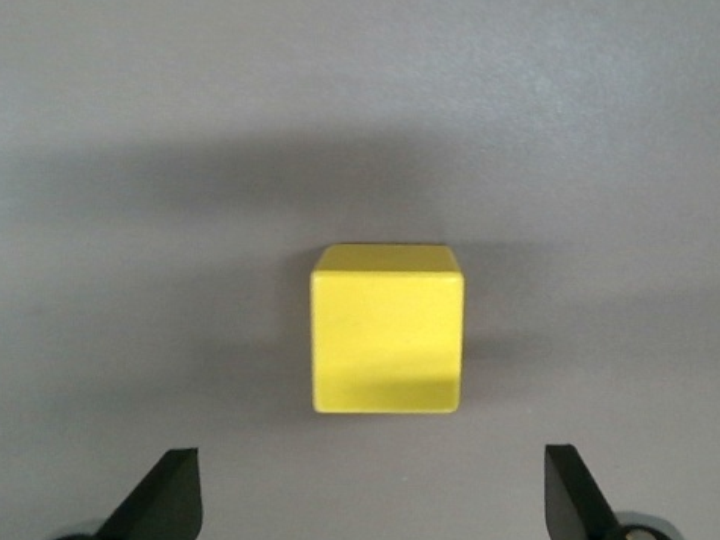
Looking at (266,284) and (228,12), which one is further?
(266,284)

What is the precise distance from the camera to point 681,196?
0.221m

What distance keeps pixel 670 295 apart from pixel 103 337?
232 millimetres

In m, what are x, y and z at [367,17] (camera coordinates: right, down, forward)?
(0.003, -0.094, 0.213)

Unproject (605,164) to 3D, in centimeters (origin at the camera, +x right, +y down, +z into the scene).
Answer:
(9.6, -4.1, 22.0)

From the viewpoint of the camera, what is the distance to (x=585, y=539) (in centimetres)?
11.2

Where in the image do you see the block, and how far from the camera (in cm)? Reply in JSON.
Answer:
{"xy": [385, 328], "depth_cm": 19.6}

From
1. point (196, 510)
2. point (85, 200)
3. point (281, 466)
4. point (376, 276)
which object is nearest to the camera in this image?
point (196, 510)

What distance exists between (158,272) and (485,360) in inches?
5.41

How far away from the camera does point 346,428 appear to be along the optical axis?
0.829 feet

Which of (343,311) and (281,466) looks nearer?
(343,311)

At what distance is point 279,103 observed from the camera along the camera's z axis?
223 millimetres

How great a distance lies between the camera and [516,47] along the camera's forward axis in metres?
0.212

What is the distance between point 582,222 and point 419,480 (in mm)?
130

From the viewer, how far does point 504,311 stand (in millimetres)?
237

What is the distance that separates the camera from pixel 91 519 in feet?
0.883

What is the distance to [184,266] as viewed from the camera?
0.789 ft

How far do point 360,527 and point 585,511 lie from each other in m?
0.168
